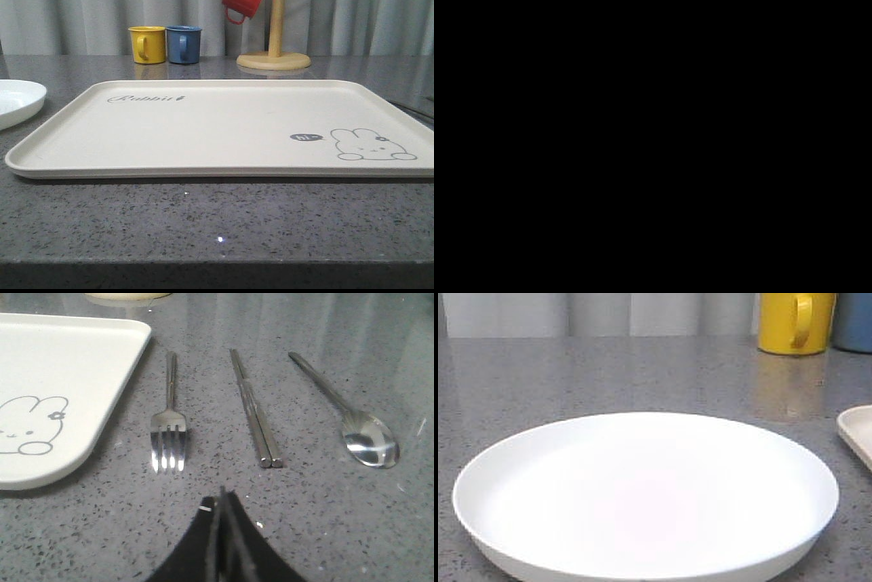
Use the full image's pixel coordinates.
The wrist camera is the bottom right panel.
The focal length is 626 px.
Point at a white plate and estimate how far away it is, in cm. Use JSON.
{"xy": [646, 499], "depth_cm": 32.8}
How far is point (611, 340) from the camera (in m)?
0.674
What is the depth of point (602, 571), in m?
0.263
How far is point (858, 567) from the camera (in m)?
0.266
